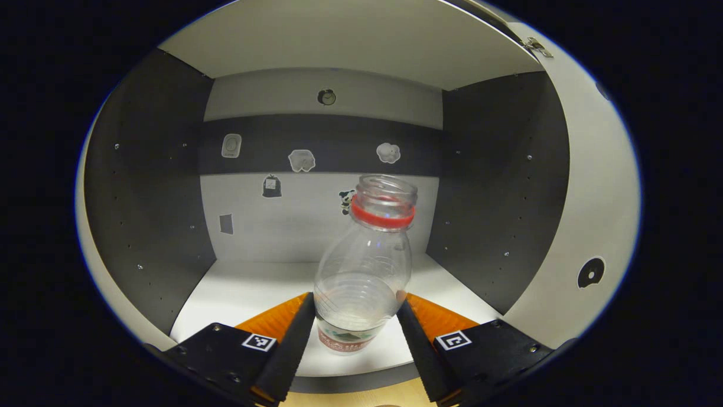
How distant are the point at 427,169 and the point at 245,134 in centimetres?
36.0

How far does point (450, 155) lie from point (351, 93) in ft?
0.79

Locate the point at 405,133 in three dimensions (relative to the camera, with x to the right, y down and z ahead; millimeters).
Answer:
(87, -155, 341)

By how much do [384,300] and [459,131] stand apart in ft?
1.18

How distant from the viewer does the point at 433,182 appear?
1.261 feet

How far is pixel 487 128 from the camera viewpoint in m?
0.24

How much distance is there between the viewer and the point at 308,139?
0.983 ft

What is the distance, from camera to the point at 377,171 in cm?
34.7

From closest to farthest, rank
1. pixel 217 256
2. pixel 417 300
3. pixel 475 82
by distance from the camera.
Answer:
1. pixel 417 300
2. pixel 475 82
3. pixel 217 256

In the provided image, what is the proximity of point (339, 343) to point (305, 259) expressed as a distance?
26.5 centimetres

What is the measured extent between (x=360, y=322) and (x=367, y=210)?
82 millimetres

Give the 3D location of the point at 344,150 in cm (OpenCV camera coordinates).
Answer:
(-3.0, -10.7, 32.1)

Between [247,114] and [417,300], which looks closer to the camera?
[417,300]

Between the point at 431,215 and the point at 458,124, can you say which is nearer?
the point at 458,124

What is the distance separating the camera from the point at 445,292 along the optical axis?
284 millimetres

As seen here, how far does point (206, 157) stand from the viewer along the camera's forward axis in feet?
0.82

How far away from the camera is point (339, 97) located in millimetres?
291

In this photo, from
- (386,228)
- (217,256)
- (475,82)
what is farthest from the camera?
(217,256)

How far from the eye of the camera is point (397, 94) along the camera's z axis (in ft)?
1.03

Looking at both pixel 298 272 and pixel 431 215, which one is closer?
pixel 298 272

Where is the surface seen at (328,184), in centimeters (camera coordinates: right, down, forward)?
(-5.8, -3.8, 33.2)

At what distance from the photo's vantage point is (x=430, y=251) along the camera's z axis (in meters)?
0.42

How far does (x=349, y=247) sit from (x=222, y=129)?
0.34 metres
